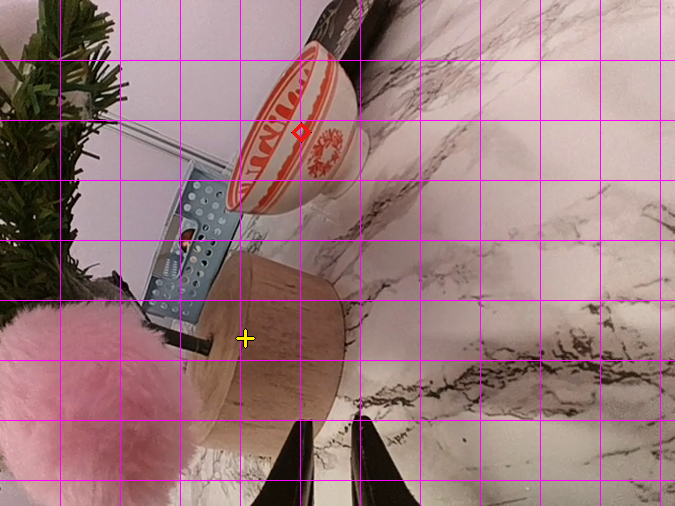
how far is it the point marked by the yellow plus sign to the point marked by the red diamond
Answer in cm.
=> 9.5 cm
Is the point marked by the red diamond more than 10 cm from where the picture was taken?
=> yes
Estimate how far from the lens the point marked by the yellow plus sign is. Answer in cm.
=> 14.0 cm
